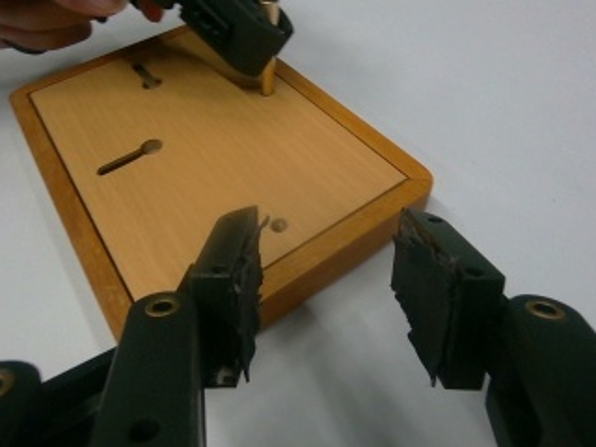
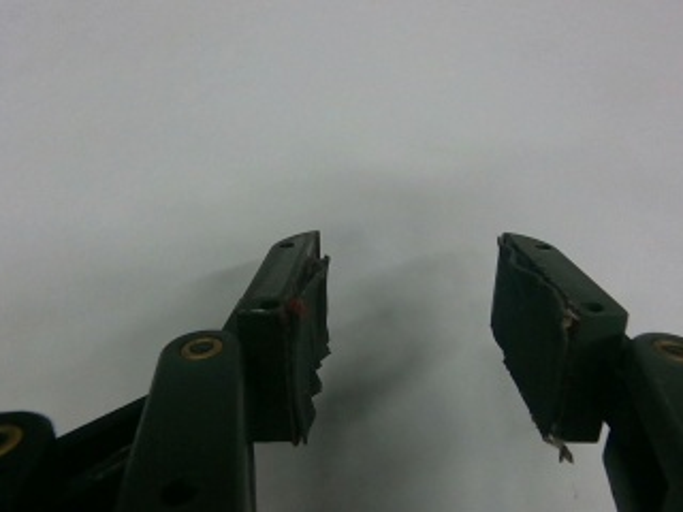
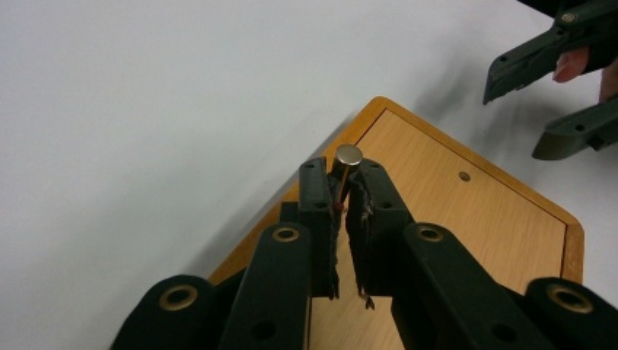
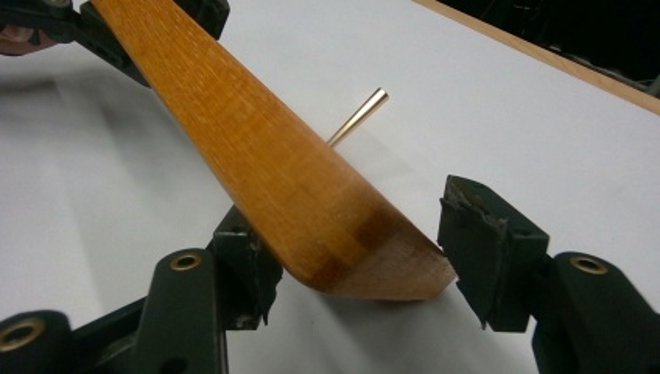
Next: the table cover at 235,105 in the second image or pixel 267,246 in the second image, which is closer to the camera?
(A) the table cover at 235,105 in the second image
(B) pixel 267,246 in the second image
(B) pixel 267,246 in the second image
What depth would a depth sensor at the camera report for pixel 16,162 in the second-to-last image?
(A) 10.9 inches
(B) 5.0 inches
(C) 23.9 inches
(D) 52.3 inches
(B) 5.0 inches
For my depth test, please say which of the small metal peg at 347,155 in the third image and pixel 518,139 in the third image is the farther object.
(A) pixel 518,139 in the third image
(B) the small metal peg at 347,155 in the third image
(A) pixel 518,139 in the third image
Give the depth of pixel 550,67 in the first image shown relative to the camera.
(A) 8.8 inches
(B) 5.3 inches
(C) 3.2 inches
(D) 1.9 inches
(A) 8.8 inches
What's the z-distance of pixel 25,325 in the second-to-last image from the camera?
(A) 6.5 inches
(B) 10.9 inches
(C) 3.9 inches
(C) 3.9 inches
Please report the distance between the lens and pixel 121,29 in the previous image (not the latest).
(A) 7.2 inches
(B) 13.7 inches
(A) 7.2 inches
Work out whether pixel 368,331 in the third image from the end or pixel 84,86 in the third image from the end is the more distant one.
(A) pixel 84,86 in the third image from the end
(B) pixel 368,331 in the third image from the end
(A) pixel 84,86 in the third image from the end
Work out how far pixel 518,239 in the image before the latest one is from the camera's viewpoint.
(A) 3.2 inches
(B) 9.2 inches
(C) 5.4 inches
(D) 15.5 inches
(C) 5.4 inches
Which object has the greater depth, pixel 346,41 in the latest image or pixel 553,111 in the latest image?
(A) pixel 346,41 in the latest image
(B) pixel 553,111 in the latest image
(A) pixel 346,41 in the latest image
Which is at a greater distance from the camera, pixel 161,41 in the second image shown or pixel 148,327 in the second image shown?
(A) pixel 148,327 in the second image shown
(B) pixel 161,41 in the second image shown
(B) pixel 161,41 in the second image shown
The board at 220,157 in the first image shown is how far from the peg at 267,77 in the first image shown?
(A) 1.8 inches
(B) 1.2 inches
(A) 1.8 inches
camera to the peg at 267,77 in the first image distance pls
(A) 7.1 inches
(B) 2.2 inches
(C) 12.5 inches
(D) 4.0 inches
(A) 7.1 inches
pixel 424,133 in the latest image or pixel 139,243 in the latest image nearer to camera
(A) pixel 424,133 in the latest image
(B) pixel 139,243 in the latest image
(B) pixel 139,243 in the latest image
